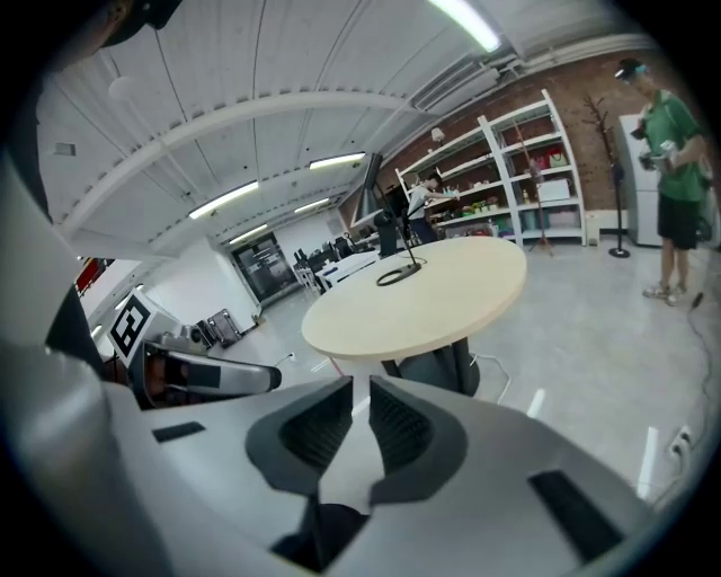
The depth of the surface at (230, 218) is 3344 mm.
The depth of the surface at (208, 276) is 3342 mm.
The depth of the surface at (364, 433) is 817 mm.
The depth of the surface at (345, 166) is 3734 mm.
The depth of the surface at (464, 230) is 3002 mm.
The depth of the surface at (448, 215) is 2807 mm.
